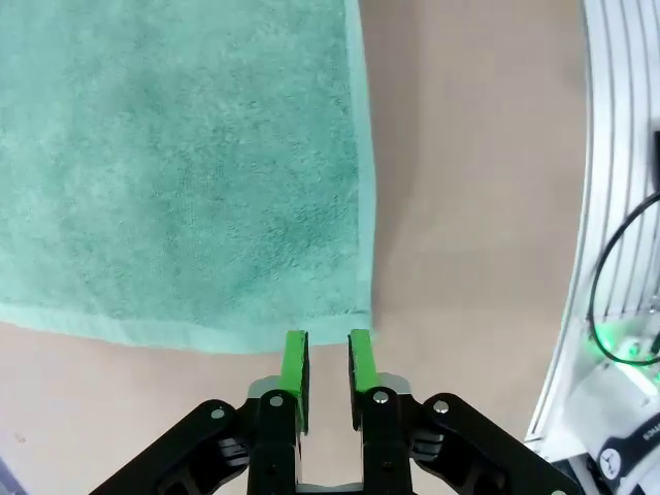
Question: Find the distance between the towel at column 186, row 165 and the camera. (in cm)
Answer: About 18 centimeters.

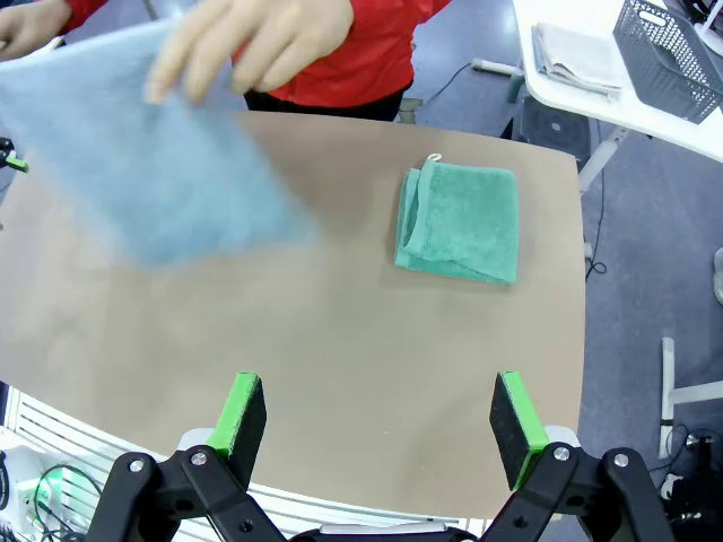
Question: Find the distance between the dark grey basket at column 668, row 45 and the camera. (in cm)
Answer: About 75 centimeters.

